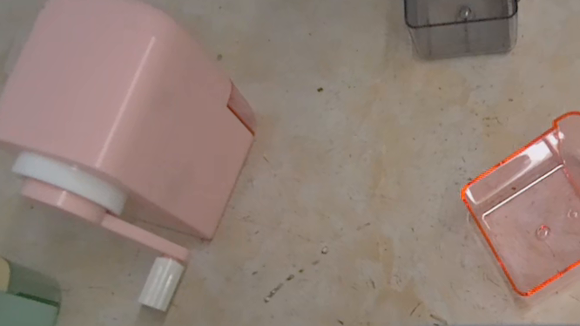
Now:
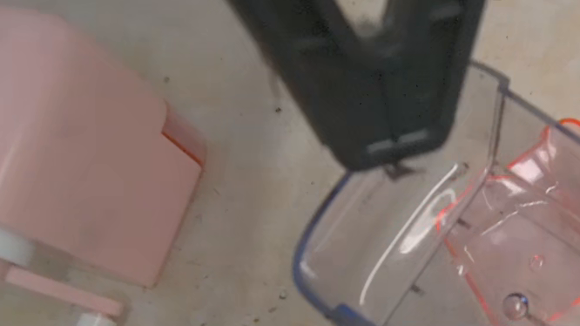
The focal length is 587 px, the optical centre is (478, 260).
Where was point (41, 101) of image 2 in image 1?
[142, 76]
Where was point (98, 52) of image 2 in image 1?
[184, 36]
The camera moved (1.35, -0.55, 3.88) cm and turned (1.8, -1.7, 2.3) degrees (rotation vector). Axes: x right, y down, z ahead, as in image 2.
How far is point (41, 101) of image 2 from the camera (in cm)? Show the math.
Same point in image 1: (142, 76)
Lens distortion: small, but non-square pixels can throw off triangulation
Depth ≈ 16.8 cm
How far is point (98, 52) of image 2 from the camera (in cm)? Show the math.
Same point in image 1: (184, 36)
Lens distortion: small, but non-square pixels can throw off triangulation
Depth ≈ 18.2 cm
